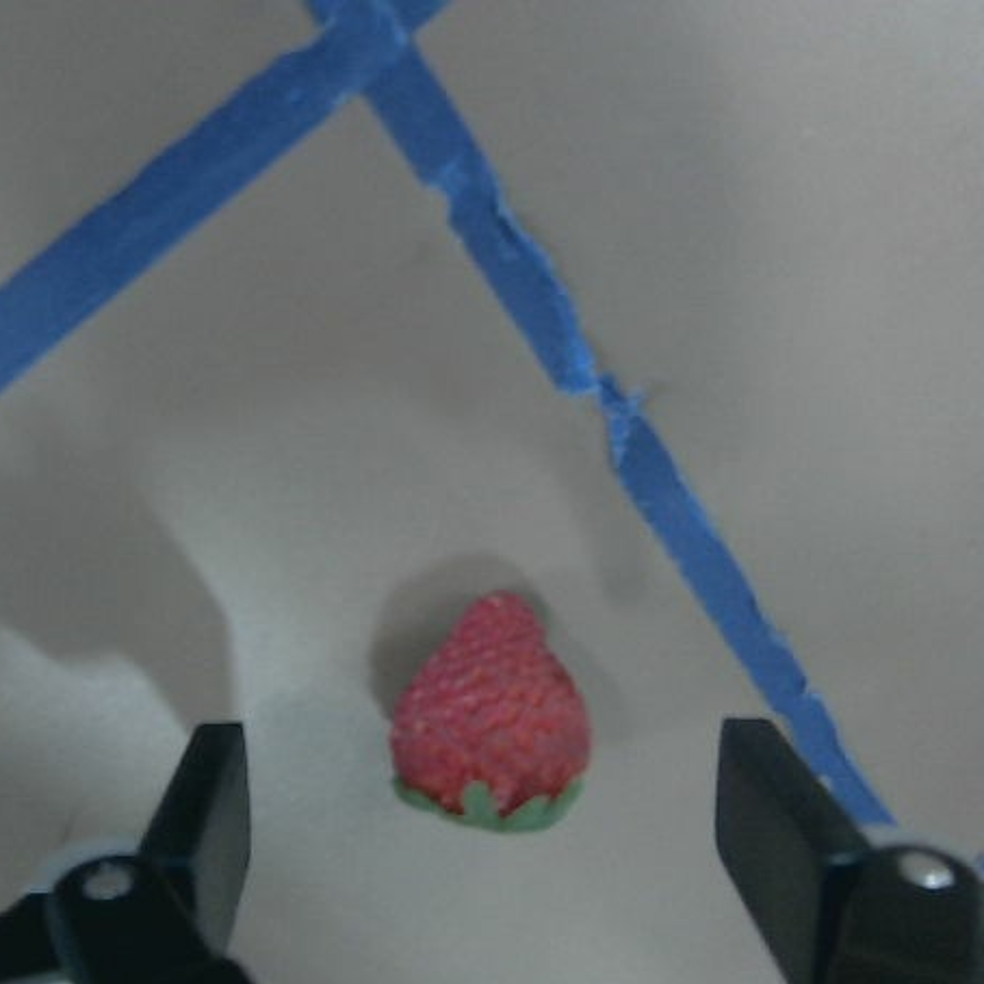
For the jaws to reach the loose strawberry, they need to travel 0.000 m to the right, 0.013 m up and 0.008 m back.
